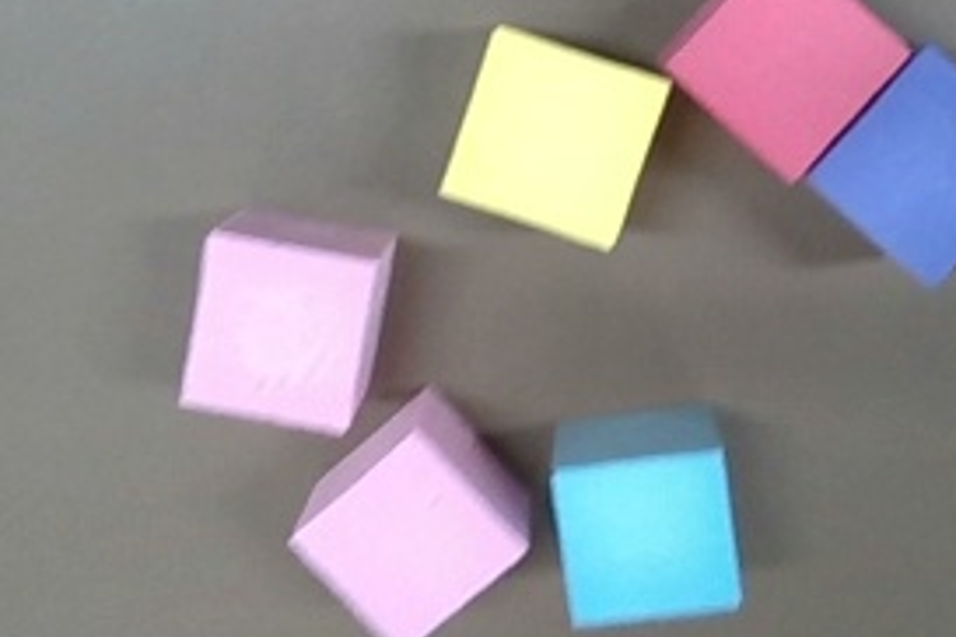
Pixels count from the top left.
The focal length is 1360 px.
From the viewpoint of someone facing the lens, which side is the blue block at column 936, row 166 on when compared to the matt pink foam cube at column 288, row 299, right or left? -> left
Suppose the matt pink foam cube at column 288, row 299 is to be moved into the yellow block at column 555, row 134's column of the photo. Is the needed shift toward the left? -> no
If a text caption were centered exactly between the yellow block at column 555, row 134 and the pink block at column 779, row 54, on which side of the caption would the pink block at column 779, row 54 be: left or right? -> right
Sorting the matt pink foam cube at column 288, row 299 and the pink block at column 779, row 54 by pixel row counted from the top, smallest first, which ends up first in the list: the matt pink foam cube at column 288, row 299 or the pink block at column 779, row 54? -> the pink block
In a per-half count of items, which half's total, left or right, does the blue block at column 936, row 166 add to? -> right
